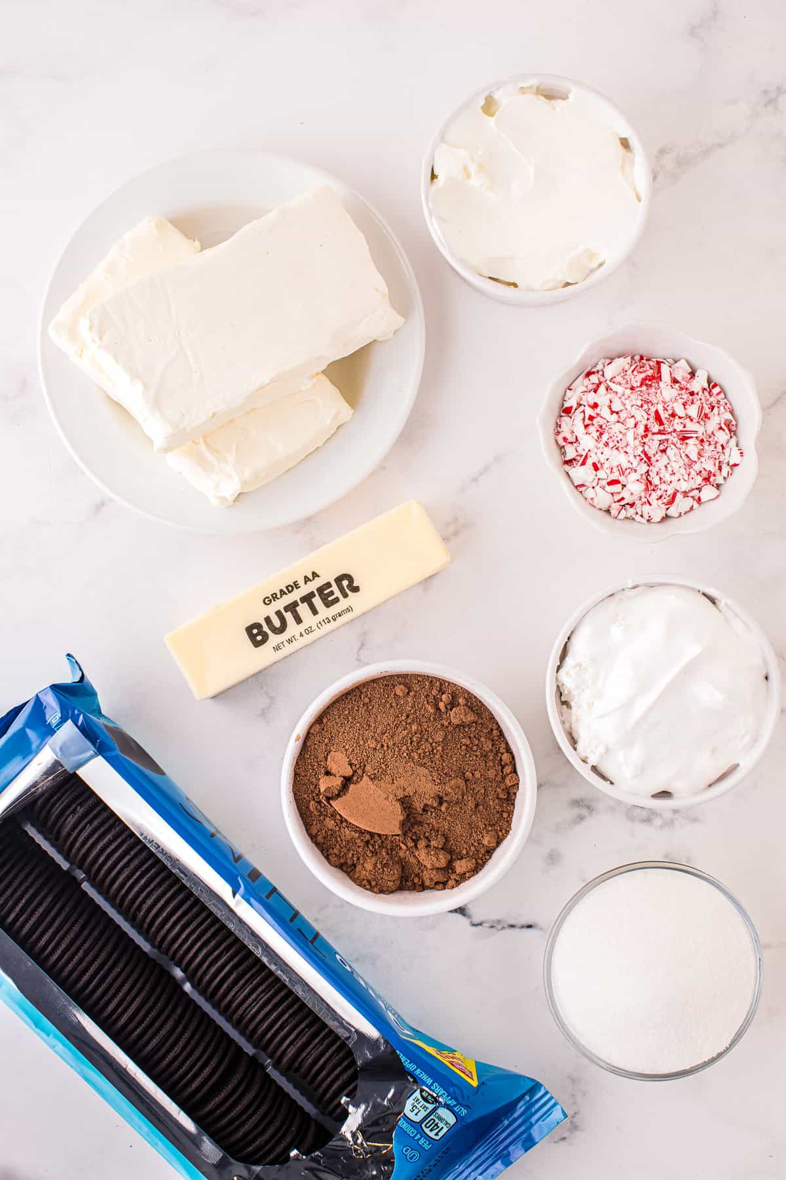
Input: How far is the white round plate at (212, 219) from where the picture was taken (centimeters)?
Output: 51.5 centimeters or so.
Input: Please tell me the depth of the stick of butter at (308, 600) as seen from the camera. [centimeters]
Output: The camera is 52.4 centimeters from the stick of butter at (308, 600).
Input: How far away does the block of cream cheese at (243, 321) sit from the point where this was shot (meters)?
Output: Close to 0.487 meters.
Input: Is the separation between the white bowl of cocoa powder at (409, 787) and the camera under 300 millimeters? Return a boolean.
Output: false
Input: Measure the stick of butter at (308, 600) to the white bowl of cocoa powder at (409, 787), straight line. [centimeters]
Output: roughly 9.2 centimeters
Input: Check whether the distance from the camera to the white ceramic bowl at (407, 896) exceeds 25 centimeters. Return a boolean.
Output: true
